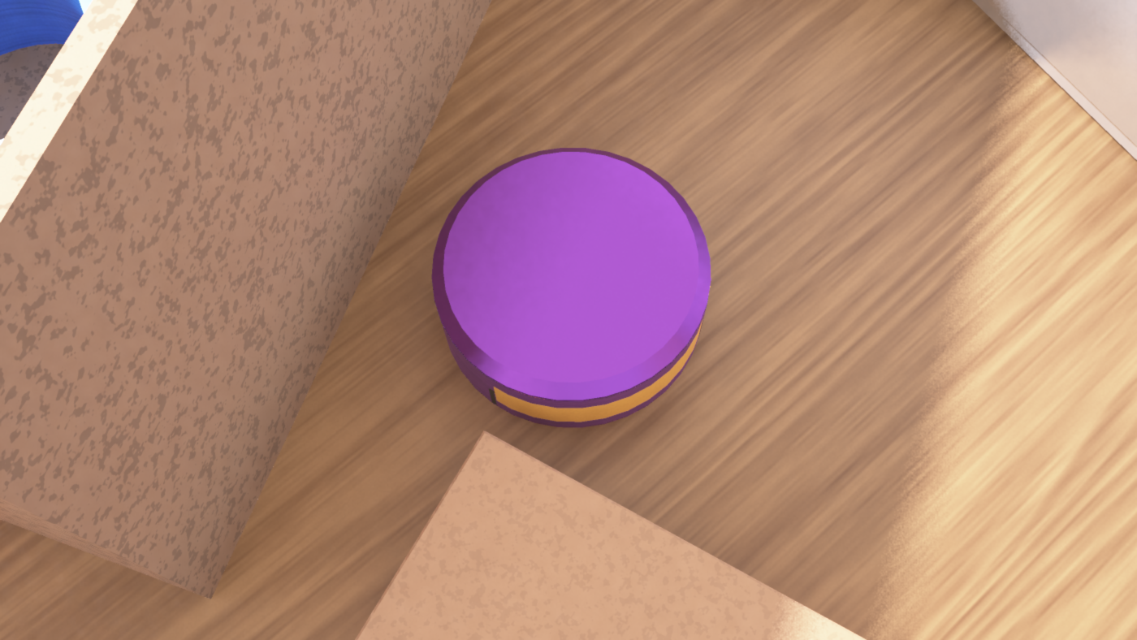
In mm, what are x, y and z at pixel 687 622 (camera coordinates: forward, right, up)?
(299, 32, -82)

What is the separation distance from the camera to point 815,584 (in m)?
0.33

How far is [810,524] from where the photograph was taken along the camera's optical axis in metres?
0.34

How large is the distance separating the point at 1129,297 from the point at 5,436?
0.33 meters

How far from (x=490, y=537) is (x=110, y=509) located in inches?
4.00

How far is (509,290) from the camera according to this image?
1.078ft

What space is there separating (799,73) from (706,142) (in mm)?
45

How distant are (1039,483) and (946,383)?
0.133 feet

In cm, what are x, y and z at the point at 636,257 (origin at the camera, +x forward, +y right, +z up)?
(33.2, 2.0, 1.9)

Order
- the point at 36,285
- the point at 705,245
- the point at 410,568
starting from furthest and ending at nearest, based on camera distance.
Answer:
the point at 705,245 > the point at 410,568 > the point at 36,285

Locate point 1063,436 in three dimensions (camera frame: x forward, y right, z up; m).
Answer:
(0.345, 0.155, -0.036)

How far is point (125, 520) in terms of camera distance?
0.26 meters

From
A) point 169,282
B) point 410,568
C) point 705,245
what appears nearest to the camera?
point 169,282

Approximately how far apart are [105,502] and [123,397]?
0.03 meters

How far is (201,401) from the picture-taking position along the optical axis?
0.927ft

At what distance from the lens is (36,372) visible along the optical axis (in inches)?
8.28

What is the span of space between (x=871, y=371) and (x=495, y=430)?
0.12m

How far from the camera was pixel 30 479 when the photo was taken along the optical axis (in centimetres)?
21.9

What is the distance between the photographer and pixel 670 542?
0.31m

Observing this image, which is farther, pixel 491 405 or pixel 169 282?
pixel 491 405

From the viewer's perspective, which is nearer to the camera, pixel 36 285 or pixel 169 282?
pixel 36 285

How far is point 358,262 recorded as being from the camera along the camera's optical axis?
14.27 inches

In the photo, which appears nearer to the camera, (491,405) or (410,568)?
(410,568)
